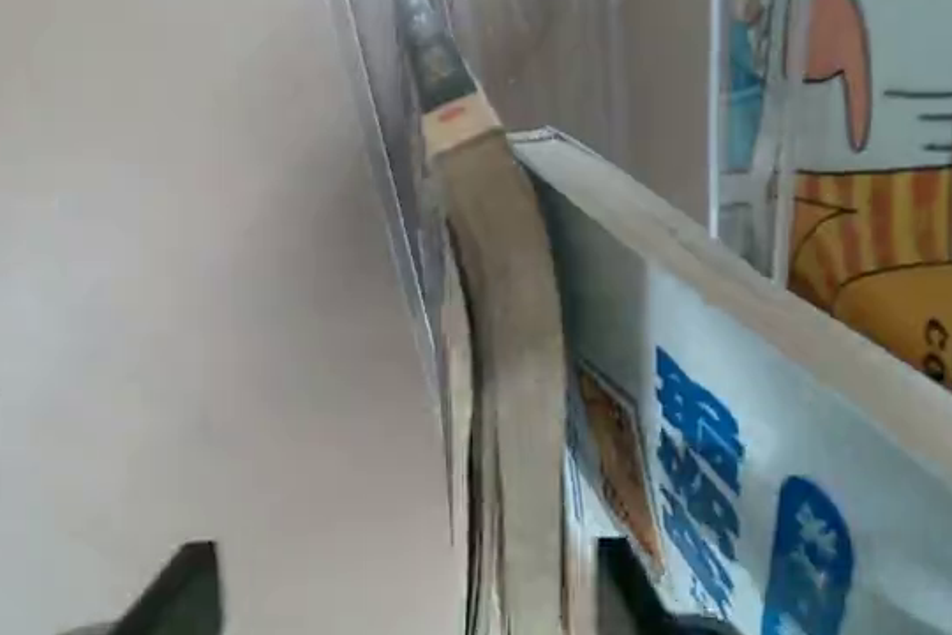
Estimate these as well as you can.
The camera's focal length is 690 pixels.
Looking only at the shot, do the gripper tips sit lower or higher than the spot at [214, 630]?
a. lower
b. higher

b. higher

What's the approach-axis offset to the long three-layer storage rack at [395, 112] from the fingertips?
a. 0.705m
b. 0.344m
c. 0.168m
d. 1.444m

c. 0.168m

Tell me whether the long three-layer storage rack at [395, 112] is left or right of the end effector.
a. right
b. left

b. left

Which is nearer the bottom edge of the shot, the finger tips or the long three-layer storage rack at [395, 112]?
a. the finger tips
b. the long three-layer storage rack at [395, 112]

a. the finger tips

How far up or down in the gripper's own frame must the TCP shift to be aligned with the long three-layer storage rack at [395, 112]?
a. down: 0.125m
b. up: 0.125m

b. up: 0.125m

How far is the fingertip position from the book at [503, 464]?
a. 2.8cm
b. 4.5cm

a. 2.8cm

